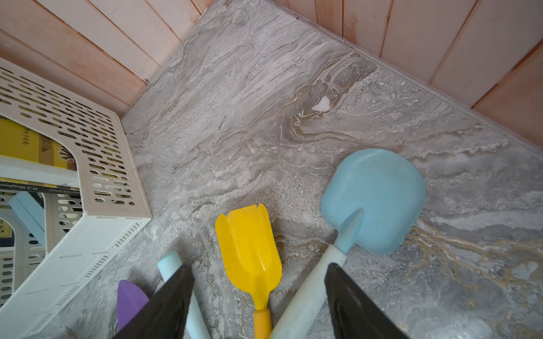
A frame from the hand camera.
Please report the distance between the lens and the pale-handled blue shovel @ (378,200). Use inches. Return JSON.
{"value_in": 7.1}

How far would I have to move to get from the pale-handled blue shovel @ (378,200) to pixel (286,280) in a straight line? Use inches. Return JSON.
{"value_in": 4.8}

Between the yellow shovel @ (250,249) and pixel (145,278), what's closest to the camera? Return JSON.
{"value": "yellow shovel @ (250,249)"}

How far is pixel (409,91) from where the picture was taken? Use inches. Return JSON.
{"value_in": 8.0}

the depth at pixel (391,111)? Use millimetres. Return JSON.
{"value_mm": 204}

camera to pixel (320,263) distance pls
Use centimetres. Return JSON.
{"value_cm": 18.3}

